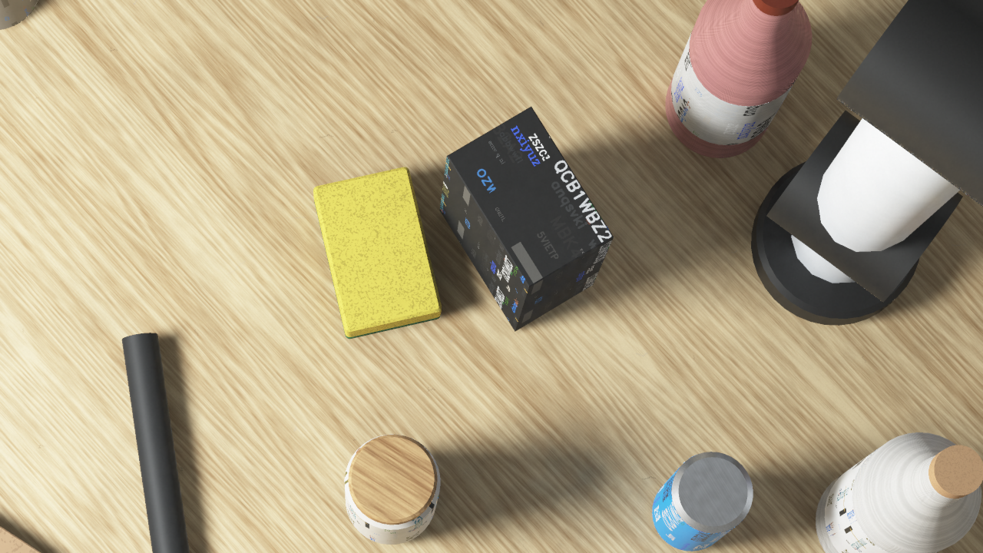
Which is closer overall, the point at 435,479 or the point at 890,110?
the point at 890,110

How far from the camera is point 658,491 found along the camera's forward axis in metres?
1.973

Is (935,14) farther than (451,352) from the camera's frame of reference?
No

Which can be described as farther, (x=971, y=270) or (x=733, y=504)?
(x=971, y=270)

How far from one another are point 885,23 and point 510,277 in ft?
1.208

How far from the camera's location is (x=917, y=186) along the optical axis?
1503 mm

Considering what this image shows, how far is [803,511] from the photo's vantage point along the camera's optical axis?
1.975 meters

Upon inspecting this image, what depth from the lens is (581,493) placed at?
1.970 meters

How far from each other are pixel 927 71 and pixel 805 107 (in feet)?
2.305

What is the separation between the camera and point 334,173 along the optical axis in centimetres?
200.5

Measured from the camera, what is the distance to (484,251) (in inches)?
75.40

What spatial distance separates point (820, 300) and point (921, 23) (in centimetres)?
65.6

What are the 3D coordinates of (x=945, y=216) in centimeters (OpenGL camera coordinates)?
(29.4, 3.8, -184.1)

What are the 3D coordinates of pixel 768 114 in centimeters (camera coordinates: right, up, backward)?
(18.6, 10.9, -191.5)

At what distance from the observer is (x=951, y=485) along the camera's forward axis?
167.8 centimetres

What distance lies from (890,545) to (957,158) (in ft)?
1.670

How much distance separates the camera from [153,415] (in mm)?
1941
